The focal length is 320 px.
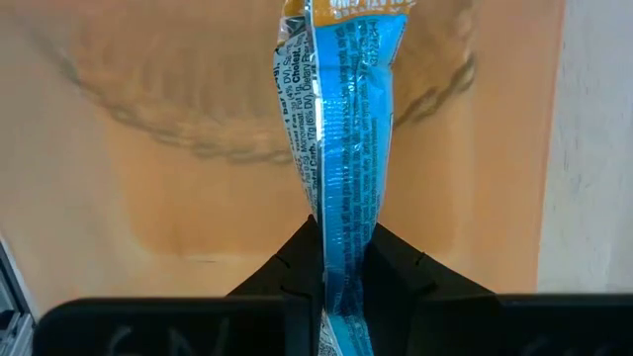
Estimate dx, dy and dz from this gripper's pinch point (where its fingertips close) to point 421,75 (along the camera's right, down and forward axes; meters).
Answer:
(0.044, -0.069, 0.055)

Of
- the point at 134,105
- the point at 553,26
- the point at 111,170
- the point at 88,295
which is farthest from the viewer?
the point at 88,295

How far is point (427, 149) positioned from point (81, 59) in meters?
0.220

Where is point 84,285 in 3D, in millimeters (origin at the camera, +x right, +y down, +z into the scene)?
(-190, 91, 264)

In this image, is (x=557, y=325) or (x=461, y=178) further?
(x=461, y=178)

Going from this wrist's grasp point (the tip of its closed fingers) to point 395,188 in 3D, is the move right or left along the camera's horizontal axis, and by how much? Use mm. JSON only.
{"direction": "right", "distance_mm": 35}

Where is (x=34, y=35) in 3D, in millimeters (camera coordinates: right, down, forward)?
(-181, -91, 207)

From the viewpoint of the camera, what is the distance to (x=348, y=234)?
8.3 centimetres

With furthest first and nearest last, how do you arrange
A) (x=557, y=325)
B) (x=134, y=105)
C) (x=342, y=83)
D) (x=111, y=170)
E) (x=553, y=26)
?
(x=111, y=170)
(x=134, y=105)
(x=553, y=26)
(x=342, y=83)
(x=557, y=325)

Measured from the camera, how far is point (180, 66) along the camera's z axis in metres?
0.190

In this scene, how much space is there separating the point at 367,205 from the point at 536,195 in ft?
0.447

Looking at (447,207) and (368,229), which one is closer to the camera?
(368,229)

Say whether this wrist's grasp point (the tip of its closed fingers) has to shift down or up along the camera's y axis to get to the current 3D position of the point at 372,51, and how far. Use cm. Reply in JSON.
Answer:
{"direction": "up", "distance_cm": 4.7}

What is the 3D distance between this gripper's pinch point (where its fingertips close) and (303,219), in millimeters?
95

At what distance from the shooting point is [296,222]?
20.4cm

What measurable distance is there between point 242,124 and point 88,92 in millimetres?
110

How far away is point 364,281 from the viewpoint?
0.293 feet

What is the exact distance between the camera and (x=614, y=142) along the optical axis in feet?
0.509

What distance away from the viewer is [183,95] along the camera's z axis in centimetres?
19.5

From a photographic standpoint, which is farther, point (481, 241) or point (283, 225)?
point (283, 225)

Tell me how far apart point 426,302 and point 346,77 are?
0.050 meters

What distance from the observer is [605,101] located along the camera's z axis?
0.496 feet

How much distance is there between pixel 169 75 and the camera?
0.193 metres

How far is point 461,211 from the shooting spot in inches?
7.08

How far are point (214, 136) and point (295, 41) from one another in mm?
130

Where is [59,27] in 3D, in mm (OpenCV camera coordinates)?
(-160, -93, 201)

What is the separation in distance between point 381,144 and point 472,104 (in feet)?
0.359
